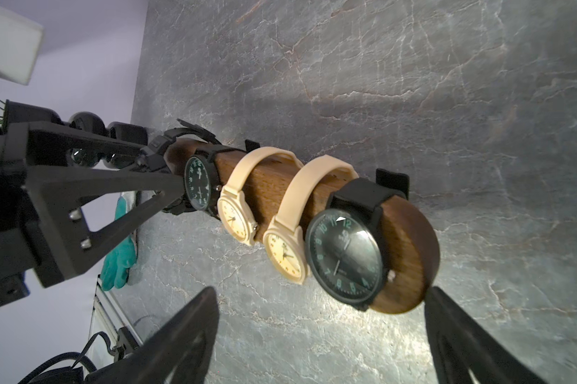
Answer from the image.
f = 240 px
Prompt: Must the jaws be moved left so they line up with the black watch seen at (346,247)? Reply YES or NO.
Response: NO

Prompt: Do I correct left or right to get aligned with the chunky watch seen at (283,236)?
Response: left

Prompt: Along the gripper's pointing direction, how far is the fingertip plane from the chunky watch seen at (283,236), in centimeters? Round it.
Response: 3 cm

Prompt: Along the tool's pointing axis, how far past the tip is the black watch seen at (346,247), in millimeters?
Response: 12 mm

